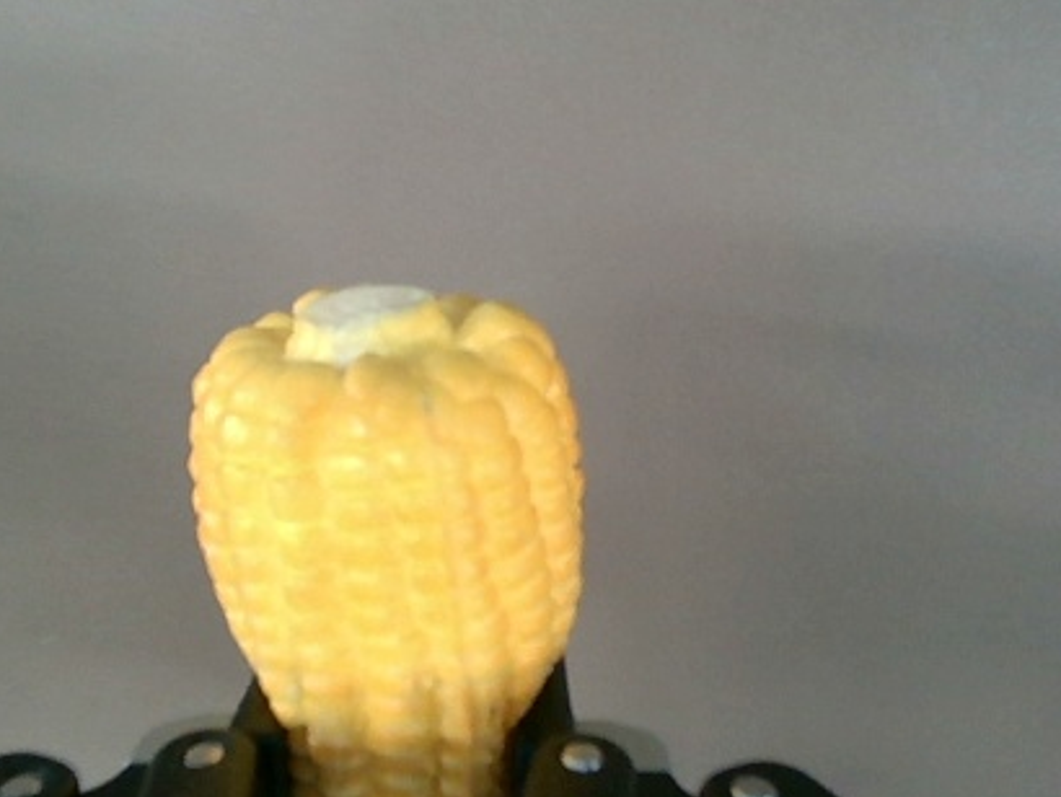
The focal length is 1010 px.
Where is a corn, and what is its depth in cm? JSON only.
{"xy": [384, 430], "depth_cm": 10.8}
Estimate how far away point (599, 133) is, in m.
0.290
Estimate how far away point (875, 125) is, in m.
0.284
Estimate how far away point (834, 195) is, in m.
0.289
